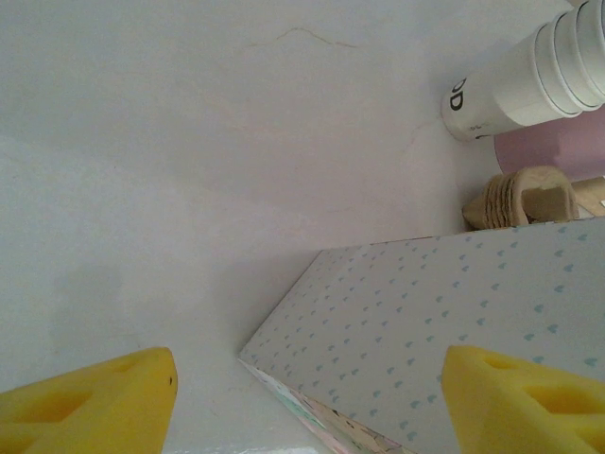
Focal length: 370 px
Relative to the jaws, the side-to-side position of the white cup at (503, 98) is 0.18 m right.
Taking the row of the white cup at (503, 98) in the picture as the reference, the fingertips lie below it.
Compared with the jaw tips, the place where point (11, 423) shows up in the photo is lower.
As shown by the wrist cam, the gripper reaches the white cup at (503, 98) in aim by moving up.
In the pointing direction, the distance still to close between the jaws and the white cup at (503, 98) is 0.29 m.
